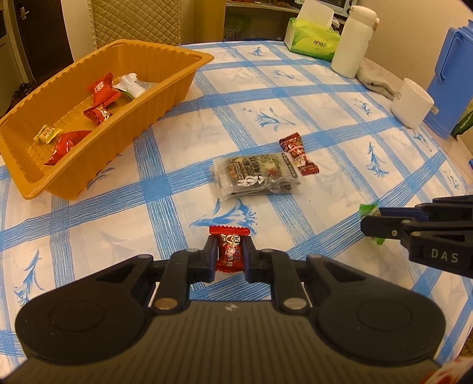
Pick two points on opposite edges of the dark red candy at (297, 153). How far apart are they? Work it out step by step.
Physical size: about 5.2 cm
Endpoints: (287, 135), (309, 174)
Apparent size = sqrt((309 - 287)^2 + (174 - 135)^2) = 45 px
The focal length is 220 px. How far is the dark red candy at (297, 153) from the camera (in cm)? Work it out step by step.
Distance = focal length * physical size / apparent size = 220 * 5.2 / 45 = 25.4 cm
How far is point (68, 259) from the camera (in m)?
0.157
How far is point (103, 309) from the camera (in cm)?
5.1
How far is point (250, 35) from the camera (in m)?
1.137
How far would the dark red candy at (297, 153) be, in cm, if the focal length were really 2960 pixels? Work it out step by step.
Distance = focal length * physical size / apparent size = 2960 * 5.2 / 45 = 342.0 cm
